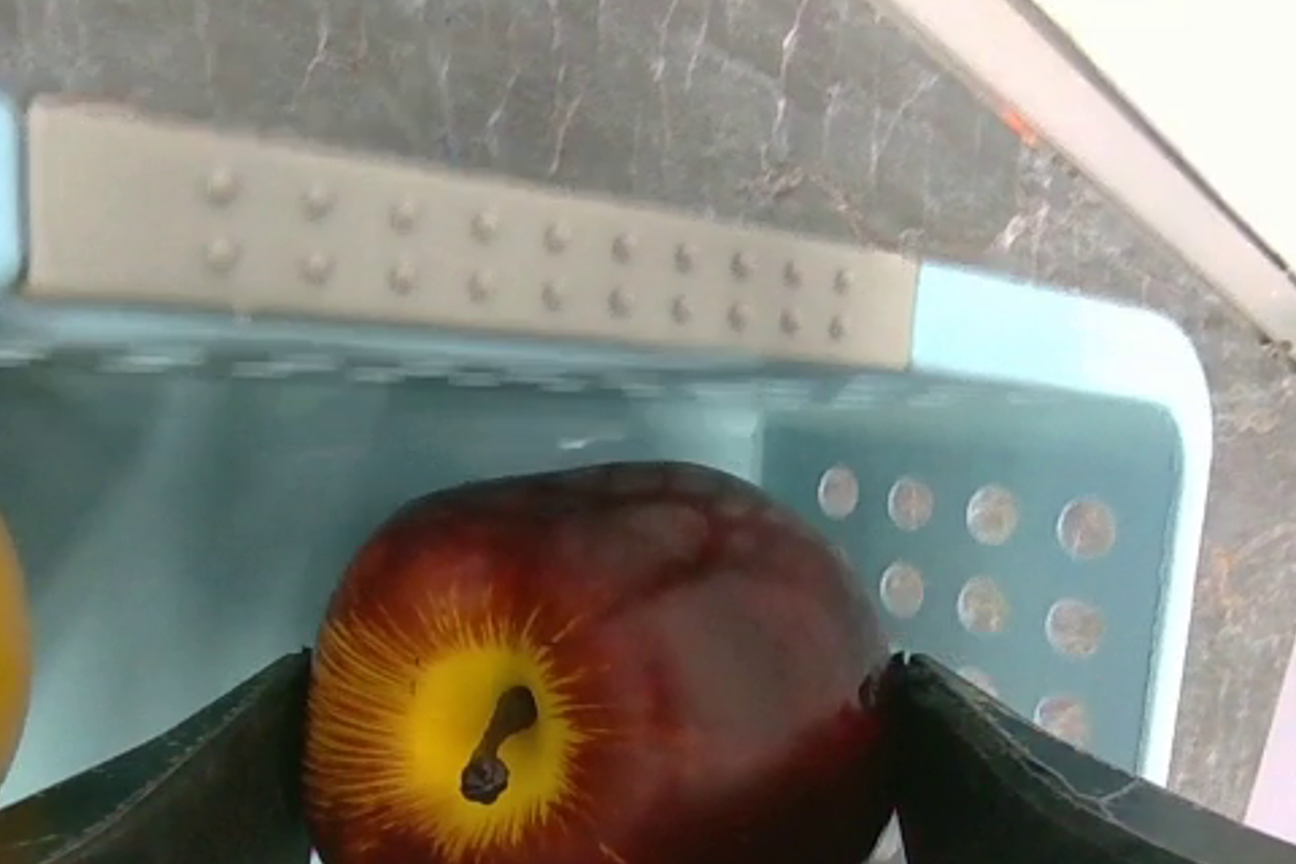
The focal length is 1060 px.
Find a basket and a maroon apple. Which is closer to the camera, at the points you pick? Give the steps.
Basket: pixel (460, 236), depth ≈ 7.8 cm
Maroon apple: pixel (622, 668), depth ≈ 10.9 cm
Compare the depths: 7.8 < 10.9
Answer: basket
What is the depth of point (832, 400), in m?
0.170
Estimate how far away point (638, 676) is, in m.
0.108
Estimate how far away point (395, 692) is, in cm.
11.7
